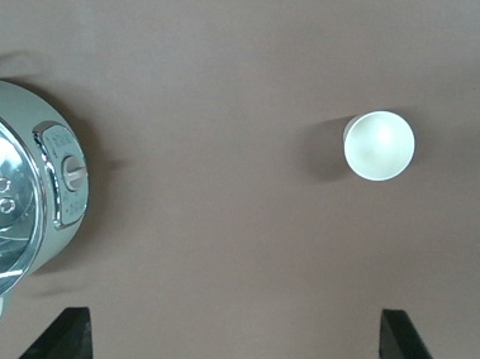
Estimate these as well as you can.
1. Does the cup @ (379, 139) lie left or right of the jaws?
Right
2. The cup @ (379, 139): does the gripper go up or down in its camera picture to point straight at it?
Up
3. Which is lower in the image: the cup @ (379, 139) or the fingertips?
The fingertips
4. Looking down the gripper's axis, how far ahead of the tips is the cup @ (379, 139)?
About 38.9 cm
